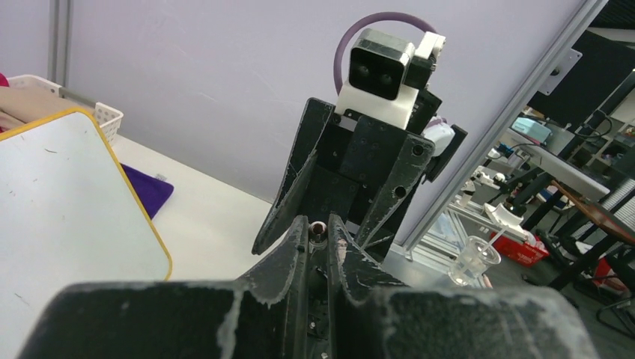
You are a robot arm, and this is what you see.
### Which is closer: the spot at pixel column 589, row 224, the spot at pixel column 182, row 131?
the spot at pixel column 182, row 131

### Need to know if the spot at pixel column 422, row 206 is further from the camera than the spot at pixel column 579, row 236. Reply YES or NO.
NO

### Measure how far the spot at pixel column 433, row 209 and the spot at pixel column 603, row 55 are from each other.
53.4 cm

